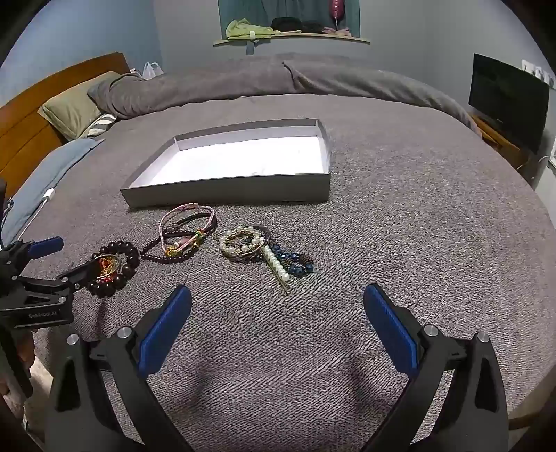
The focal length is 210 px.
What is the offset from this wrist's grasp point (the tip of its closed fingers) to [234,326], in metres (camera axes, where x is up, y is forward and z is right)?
(-0.036, 0.016, -0.032)

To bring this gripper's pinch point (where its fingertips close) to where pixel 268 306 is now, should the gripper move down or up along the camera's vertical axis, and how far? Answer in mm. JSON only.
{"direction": "down", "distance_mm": 22}

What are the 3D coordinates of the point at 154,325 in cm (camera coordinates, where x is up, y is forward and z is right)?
(-4.0, 7.1, -5.0)

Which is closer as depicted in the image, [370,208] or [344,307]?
[344,307]

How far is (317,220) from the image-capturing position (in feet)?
0.693

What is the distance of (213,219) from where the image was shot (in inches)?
8.92

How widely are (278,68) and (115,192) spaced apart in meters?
0.699

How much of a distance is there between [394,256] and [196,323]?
0.577 ft

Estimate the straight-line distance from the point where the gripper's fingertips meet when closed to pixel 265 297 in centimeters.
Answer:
3.2

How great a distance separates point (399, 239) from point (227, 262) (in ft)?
0.536

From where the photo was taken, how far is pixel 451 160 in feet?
0.941

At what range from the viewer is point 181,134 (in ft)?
1.234

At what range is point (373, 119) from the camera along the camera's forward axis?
17.24 inches

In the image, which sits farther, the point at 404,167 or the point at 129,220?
the point at 404,167

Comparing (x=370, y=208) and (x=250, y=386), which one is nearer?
(x=250, y=386)

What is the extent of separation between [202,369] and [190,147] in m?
0.394

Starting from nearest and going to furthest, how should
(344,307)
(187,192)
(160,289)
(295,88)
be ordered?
(344,307)
(160,289)
(187,192)
(295,88)

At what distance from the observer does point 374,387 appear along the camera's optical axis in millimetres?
112

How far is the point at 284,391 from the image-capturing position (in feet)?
0.386

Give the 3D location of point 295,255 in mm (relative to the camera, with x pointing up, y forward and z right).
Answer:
(-23, 180, 17)

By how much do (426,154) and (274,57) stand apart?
3.626ft

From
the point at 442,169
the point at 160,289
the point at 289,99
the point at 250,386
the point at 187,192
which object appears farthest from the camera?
the point at 289,99

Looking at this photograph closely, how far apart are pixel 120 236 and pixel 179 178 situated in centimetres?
13.4

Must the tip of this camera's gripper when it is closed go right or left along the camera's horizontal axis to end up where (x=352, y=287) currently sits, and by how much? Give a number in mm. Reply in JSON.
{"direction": "right", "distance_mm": 59}

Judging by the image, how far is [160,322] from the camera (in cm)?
7.4

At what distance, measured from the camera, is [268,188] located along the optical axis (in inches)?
8.97

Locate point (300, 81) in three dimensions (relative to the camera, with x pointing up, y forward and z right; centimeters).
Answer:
(51.4, 62.2, 8.9)
